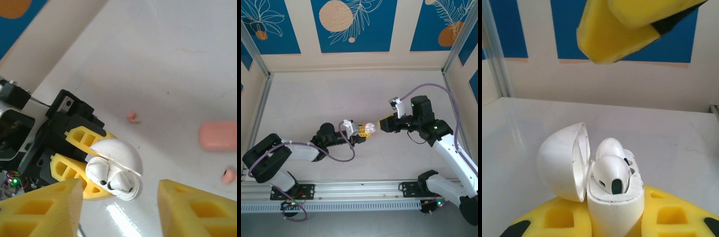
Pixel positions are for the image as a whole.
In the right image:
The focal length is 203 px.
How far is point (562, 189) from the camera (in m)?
0.065
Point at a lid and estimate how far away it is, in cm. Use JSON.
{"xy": [560, 164], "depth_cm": 6.4}
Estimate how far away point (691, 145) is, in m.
0.432
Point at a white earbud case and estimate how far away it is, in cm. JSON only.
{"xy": [615, 213], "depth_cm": 6.2}
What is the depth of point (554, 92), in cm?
72.4
